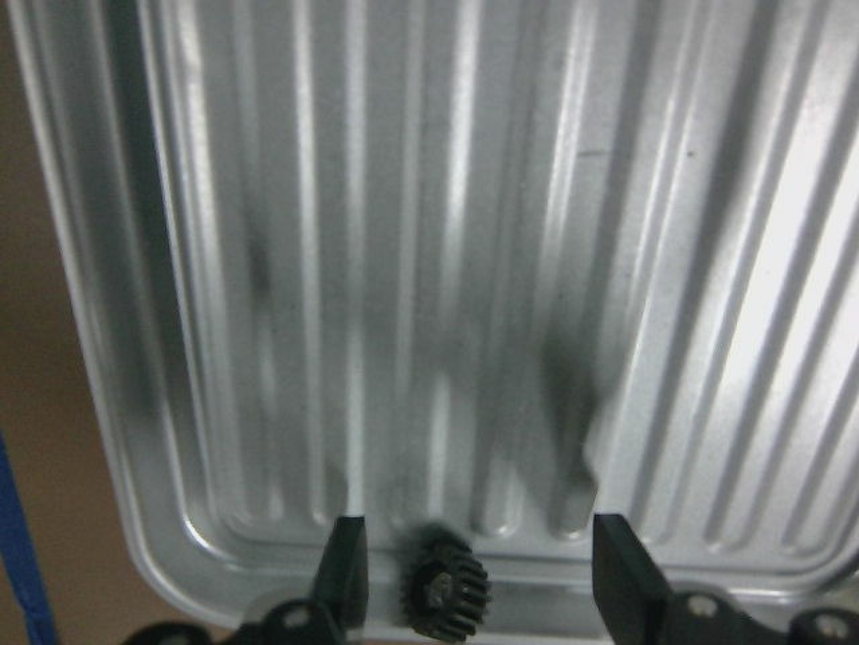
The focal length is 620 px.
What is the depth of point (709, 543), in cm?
16.3
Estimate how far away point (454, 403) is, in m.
0.147
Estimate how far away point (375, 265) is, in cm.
13.2
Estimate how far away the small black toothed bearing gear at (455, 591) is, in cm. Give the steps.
Actual size: about 2.1 cm
Endpoints: (408, 576), (487, 602)
Size in pixels = sqrt((487 - 408)^2 + (602 - 576)^2) = 83 px
Depth = focal length * actual size / size in pixels = 620 * 2.1 / 83 = 15.7 cm
